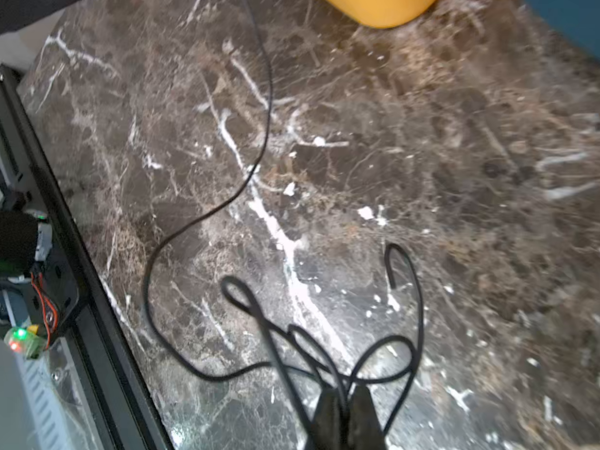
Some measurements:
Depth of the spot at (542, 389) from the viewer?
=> The camera is 5.8 inches from the spot at (542, 389).
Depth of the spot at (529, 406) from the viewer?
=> The camera is 5.9 inches from the spot at (529, 406).
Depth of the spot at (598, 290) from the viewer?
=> The camera is 5.6 inches from the spot at (598, 290).
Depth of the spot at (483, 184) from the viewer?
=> The camera is 6.9 inches from the spot at (483, 184).
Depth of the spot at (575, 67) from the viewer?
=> The camera is 6.3 inches from the spot at (575, 67).
